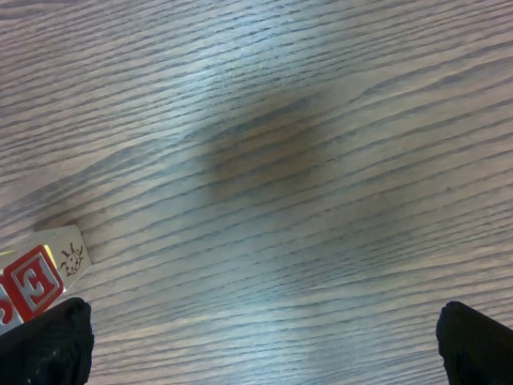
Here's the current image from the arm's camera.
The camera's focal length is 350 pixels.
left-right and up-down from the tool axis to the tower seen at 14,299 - 119 millimeters to the left, 40 millimeters down
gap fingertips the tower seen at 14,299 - 135 millimeters
